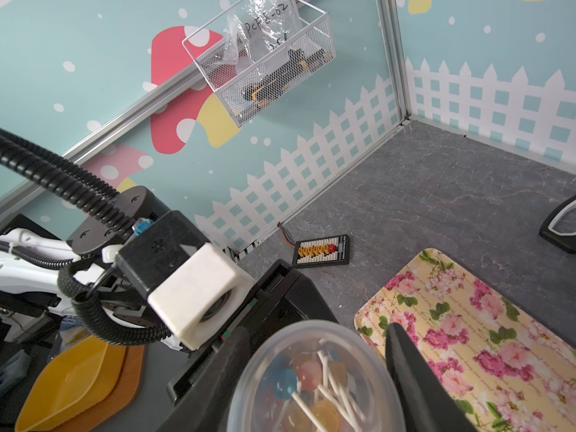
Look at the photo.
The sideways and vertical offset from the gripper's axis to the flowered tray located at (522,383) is 0.283 m to the right and 0.254 m down.
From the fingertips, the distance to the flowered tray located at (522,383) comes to 0.403 m.
